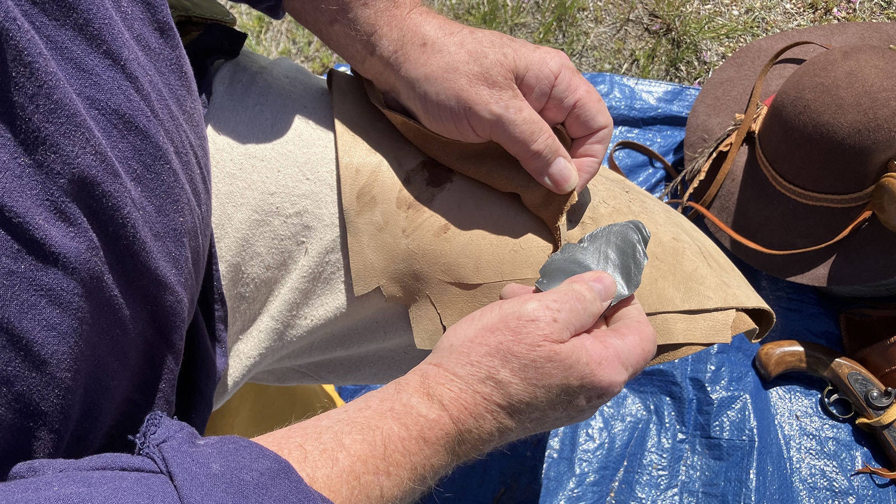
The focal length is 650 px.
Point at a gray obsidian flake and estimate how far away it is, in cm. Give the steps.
Location: (602, 256)
Edge pixels: (539, 273), (646, 247)
Size in pixels = √((646 - 539)² + (273 - 247)²) = 110 px
Physical size ≈ 6.6 cm
Depth = focal length · physical size / size in pixels = 650 · 6.6 / 110 = 39.0 cm
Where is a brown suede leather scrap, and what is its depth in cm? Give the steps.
Location: (505, 240)
Edge pixels: (340, 183), (770, 312)
Size in pixels = √((770 - 340)² + (312 - 183)²) = 449 px
Physical size ≈ 28.3 cm
Depth = focal length · physical size / size in pixels = 650 · 28.3 / 449 = 41.0 cm
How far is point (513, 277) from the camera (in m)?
0.407
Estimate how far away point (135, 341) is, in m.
0.339
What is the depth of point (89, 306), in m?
0.314
